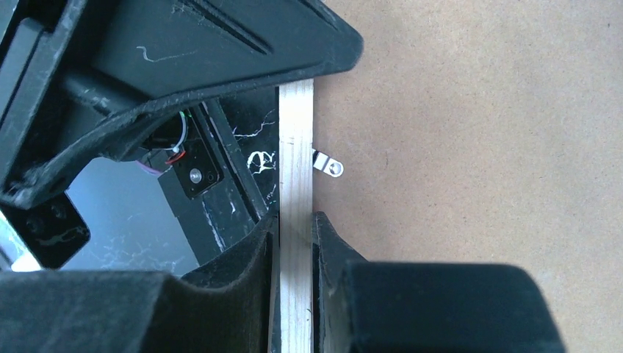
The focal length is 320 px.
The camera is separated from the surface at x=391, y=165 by 6.5 in.
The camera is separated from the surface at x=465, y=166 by 6.8 in.
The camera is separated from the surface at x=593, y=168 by 7.2 in.
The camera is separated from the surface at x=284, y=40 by 4.3 in.
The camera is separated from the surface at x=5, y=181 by 3.6 in.
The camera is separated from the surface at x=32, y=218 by 5.2 in.
